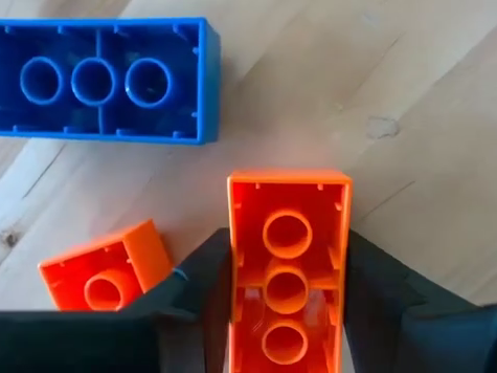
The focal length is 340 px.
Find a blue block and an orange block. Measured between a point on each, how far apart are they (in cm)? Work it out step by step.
Blue block: pixel (109, 80), depth: about 9.8 cm
Orange block: pixel (288, 204), depth: about 9.0 cm
Gap in the image plane: about 6.2 cm
Depth gap = 9.8 - 9.0 = 0.8 cm
Total distance = sqrt(gap in the image plane^2 + depth gap^2) = sqrt(6.2^2 + 0.8^2) = 6.3 cm
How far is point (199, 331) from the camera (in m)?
0.061
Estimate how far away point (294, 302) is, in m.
0.091
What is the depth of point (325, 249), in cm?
9.6
